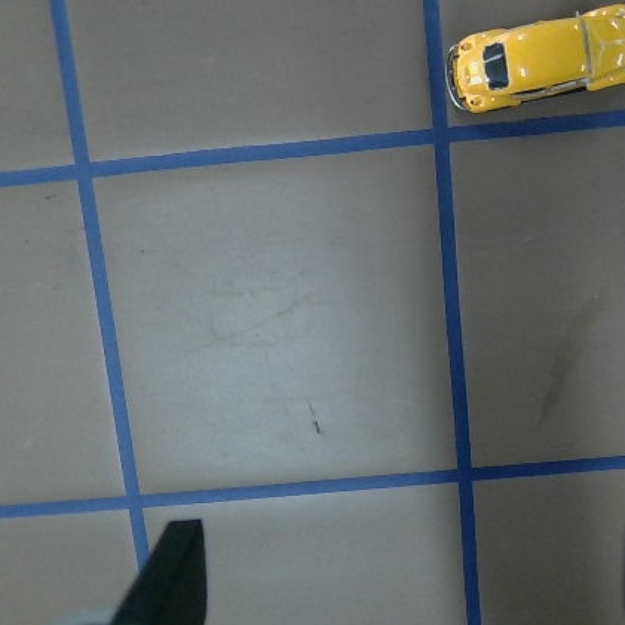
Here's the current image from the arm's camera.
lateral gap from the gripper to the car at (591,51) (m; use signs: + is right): 0.123
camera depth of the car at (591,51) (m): 0.414
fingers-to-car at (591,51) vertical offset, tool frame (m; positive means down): -0.171
